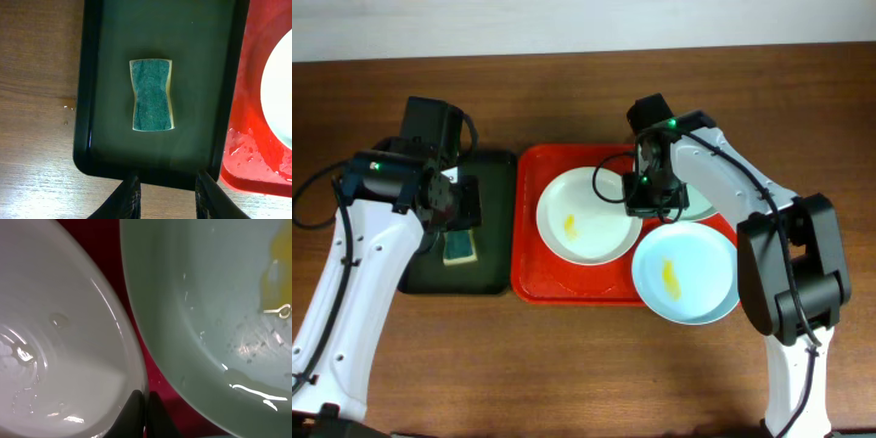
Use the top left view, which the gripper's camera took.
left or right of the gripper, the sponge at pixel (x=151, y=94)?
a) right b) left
b
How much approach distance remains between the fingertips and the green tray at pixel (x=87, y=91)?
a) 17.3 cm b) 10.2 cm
a
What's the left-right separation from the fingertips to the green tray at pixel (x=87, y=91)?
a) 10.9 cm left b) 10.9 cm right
a
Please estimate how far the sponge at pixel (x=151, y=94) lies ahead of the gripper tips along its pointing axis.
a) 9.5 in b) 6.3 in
b
